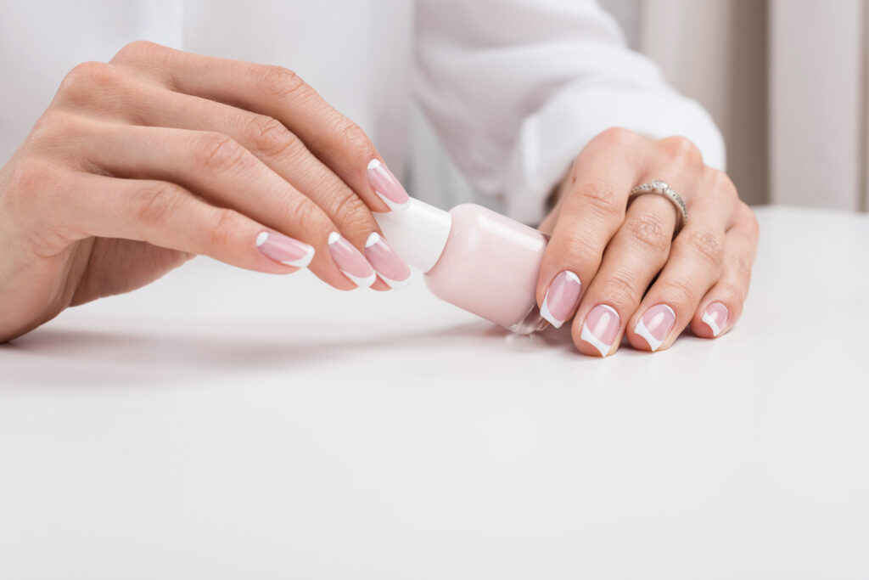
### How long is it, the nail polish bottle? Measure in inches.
Estimated 2.7 inches.

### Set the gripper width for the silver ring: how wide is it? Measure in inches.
Somewhere near 0.8 inches.

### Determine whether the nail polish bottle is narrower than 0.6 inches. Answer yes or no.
No.

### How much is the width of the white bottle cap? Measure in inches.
About 0.8 inches, judging by the image.

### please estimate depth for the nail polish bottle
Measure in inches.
Roughly 16.4 inches.

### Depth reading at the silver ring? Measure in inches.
Looks like 18.3 inches.

